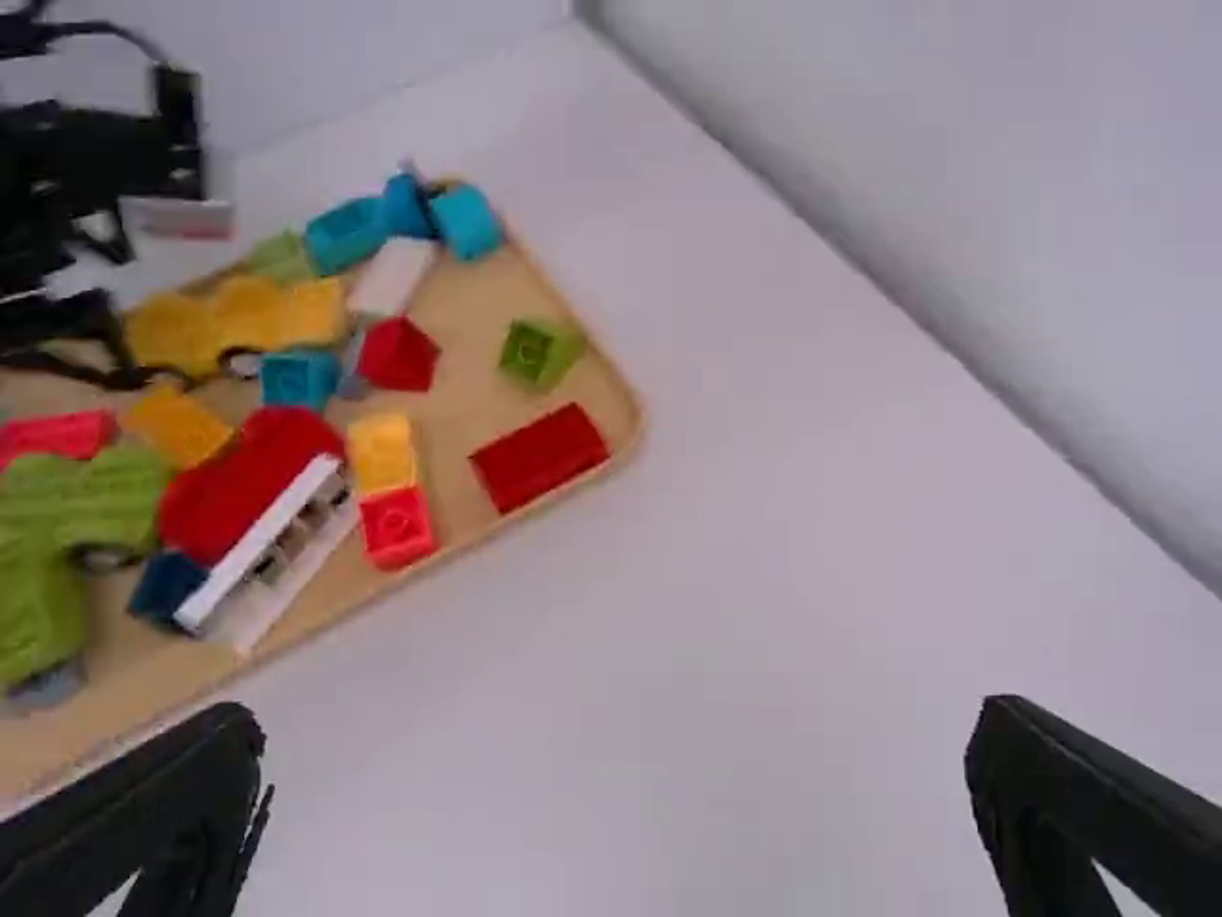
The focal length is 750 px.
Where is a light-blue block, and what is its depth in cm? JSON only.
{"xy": [464, 218], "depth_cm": 47.2}
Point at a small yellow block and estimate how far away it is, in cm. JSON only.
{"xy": [180, 428], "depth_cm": 40.6}
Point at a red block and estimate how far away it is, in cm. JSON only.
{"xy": [527, 463], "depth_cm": 38.0}
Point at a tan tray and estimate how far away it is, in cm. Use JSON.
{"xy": [146, 673], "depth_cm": 36.1}
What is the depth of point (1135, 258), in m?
0.328
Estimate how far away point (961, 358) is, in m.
0.446
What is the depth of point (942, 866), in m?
0.295
